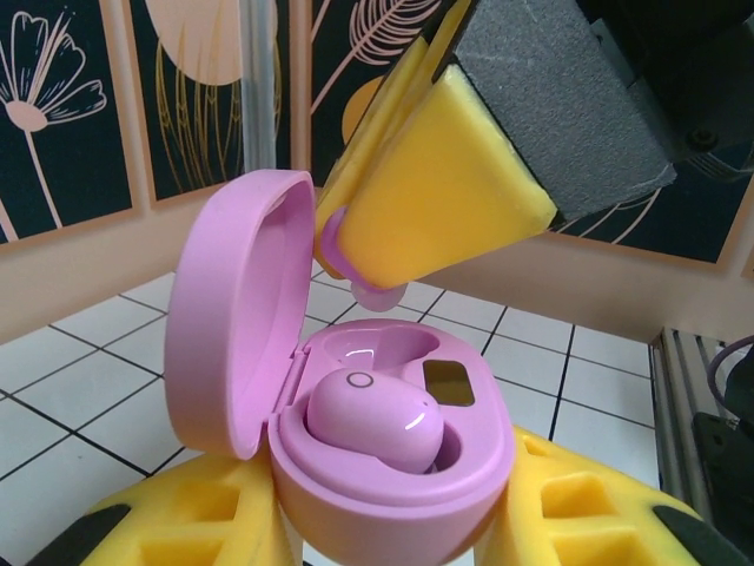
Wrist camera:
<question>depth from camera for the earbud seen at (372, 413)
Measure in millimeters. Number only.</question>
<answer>67</answer>
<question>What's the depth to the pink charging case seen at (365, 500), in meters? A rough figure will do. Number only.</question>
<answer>0.06</answer>
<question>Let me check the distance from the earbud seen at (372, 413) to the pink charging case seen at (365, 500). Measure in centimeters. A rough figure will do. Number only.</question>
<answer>1</answer>
